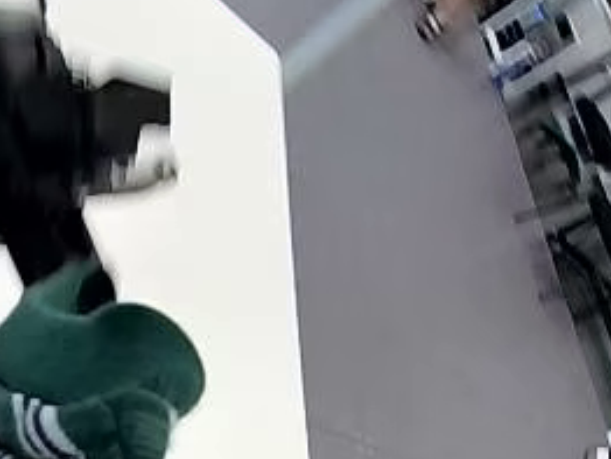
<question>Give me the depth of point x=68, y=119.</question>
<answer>About 0.271 metres from the camera.</answer>
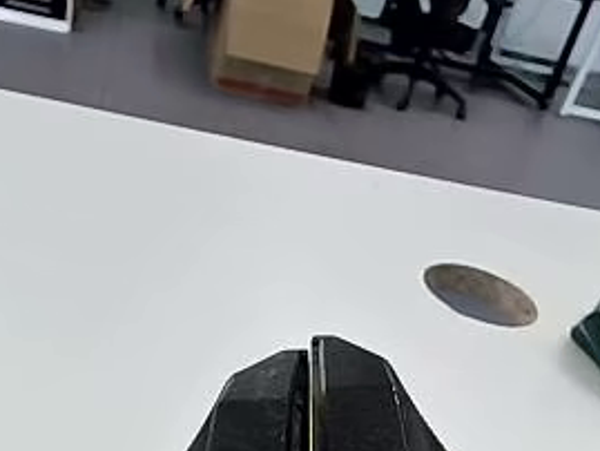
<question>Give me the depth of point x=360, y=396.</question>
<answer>About 0.074 metres from the camera.</answer>
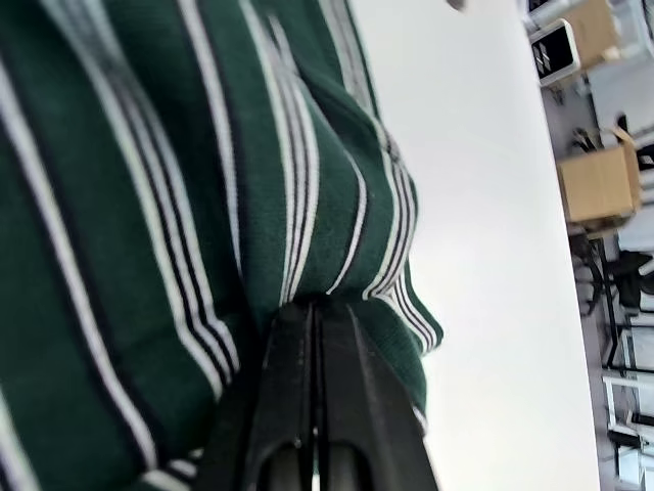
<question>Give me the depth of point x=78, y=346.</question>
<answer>About 0.063 metres from the camera.</answer>
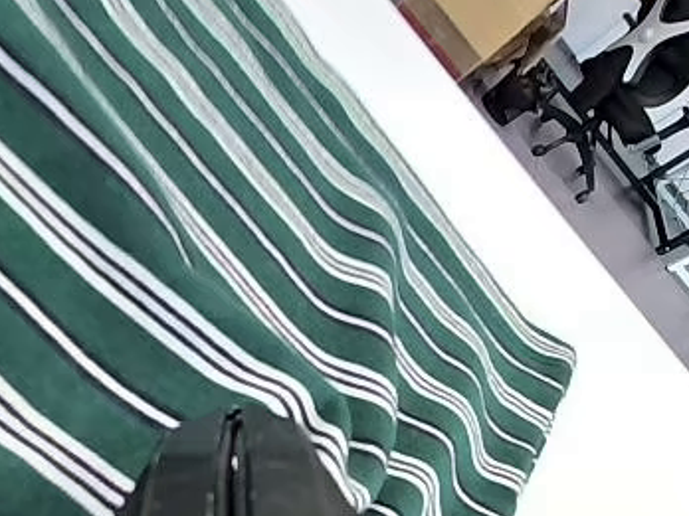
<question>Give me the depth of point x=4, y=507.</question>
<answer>About 0.096 metres from the camera.</answer>
